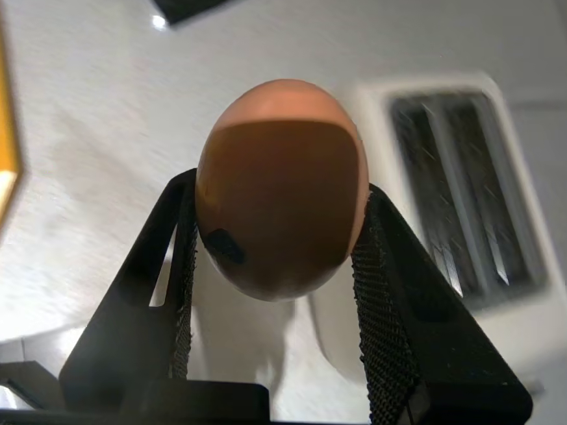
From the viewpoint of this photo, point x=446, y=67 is 50.6 cm away.
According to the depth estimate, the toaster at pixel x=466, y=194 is 25.3 cm from the camera.
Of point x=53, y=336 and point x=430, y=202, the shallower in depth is point x=430, y=202.
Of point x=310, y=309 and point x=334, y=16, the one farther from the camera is point x=334, y=16.
